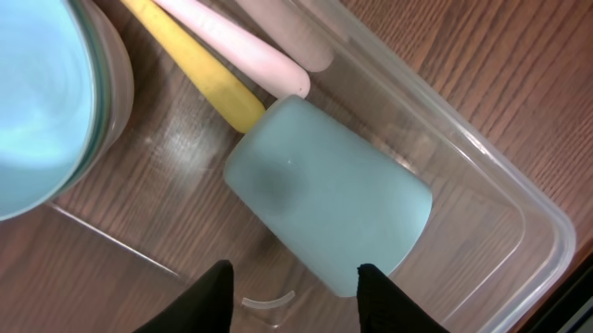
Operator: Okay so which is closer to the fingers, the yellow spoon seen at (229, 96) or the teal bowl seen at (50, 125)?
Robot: The yellow spoon.
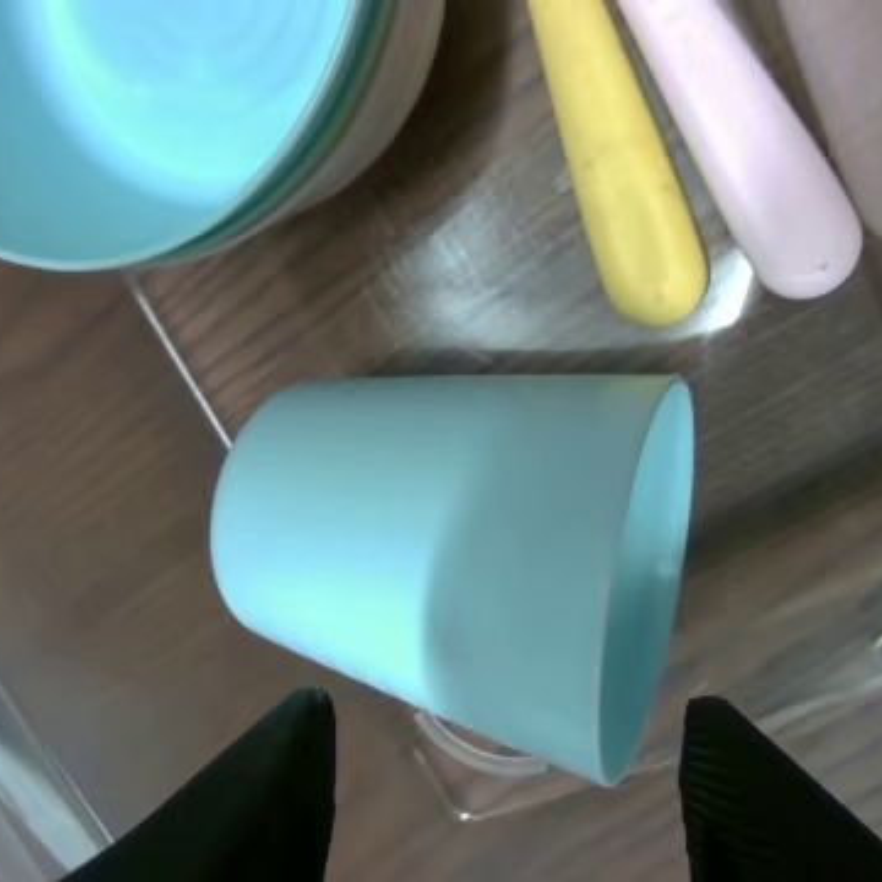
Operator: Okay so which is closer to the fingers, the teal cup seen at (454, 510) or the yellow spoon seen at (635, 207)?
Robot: The teal cup.
